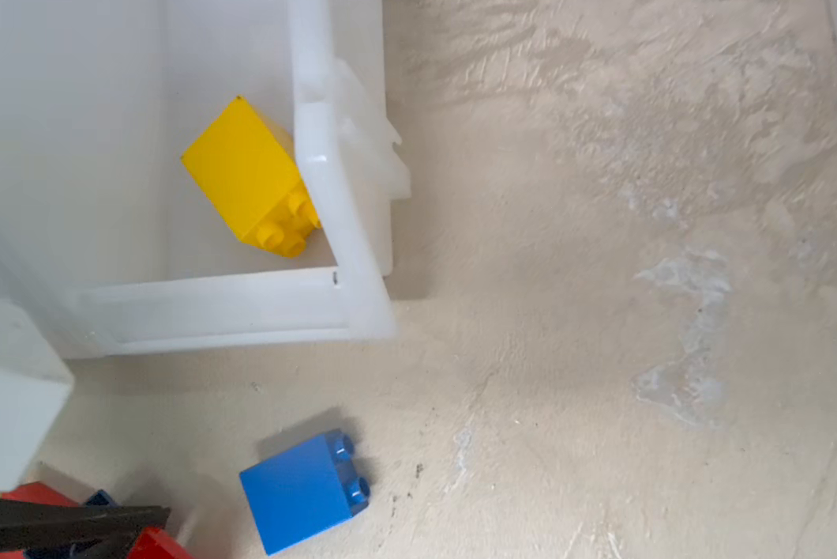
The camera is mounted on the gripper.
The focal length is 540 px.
> Looking at the gripper camera image, is the blue brick at (305,490) narrower than 2 centimeters?
No.
> Toward the yellow lego at (242,164) in the image: is the blue brick at (305,490) moved up or down?
Up.
> For the yellow lego at (242,164) to end up horizontally centred in the image, which way sideways does it need to move?
Right.
